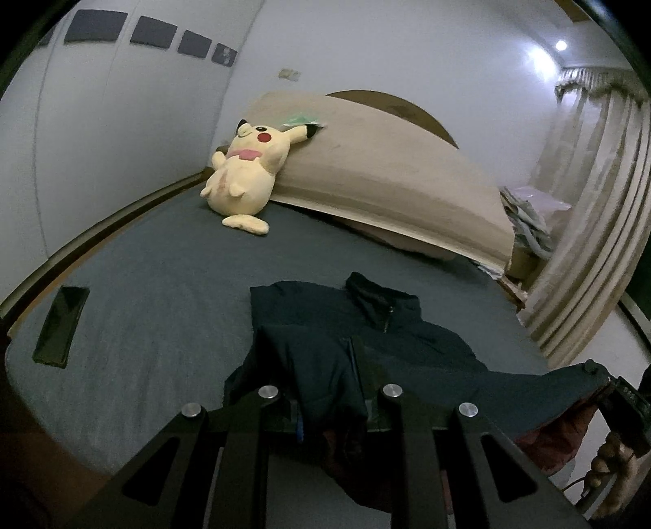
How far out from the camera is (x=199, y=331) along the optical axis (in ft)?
1.10

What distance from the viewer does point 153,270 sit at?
1.266 ft

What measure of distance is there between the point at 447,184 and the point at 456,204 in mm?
82

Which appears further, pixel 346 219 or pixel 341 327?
pixel 346 219

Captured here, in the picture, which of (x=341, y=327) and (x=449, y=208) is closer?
(x=341, y=327)

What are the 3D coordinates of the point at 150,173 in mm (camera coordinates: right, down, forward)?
(-1089, -656, 1177)

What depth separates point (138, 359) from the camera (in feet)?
0.83

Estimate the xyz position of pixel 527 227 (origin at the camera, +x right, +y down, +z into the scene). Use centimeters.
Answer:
(134.5, -33.8, 122.9)

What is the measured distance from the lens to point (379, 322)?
0.46 metres

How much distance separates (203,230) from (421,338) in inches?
21.38

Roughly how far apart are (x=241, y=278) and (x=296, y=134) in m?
0.50

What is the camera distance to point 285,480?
0.21 m

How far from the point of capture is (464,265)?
109.3cm

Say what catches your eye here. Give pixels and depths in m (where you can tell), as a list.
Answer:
- grey bed sheet (163, 305): 0.340 m
- dark navy zip-neck jacket (366, 326): 0.441 m
- black phone (61, 322)
- beige pillow (387, 171): 0.743 m
- yellow plush toy (244, 171): 0.572 m

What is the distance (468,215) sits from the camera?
0.75m

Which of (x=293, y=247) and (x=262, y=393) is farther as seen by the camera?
(x=293, y=247)

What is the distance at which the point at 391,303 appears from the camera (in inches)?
18.75

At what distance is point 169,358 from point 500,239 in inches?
40.93
